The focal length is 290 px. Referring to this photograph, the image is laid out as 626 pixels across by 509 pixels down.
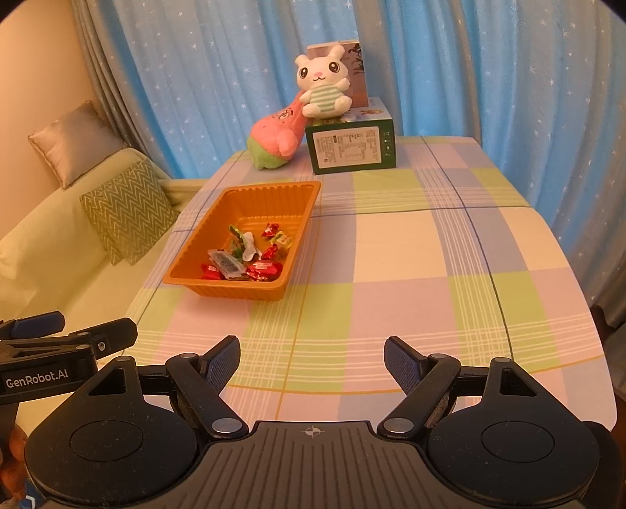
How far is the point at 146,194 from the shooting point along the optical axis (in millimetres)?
1214

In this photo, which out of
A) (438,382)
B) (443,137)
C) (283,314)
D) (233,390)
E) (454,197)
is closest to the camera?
(438,382)

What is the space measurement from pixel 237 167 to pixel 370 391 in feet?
2.465

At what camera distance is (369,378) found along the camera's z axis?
334 millimetres

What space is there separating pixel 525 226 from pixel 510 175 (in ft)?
1.828

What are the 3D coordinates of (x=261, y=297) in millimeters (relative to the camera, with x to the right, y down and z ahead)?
(-76, 39, 439)

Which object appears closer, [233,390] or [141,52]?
[233,390]

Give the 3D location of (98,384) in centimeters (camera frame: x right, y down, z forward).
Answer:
(-6.2, 3.3, 6.4)

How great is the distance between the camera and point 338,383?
1.107 feet

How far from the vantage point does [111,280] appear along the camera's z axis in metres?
1.125

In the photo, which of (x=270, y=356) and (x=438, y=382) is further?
(x=270, y=356)

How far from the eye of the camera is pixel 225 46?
82.6cm

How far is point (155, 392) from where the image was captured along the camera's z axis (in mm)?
78

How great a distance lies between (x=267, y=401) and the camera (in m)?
0.335

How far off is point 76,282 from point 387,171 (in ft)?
4.620

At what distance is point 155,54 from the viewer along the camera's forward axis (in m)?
0.942

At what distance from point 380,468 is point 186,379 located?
0.058 metres

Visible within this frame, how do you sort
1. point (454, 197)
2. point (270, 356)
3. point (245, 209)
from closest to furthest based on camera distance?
point (270, 356), point (454, 197), point (245, 209)

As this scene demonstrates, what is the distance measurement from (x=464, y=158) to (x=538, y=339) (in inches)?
21.28

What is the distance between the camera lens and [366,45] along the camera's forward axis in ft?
2.166

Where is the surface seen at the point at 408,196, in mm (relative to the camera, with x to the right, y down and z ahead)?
(200, -155, 576)

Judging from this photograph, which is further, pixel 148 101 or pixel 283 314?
pixel 148 101

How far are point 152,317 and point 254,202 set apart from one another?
1.020 feet
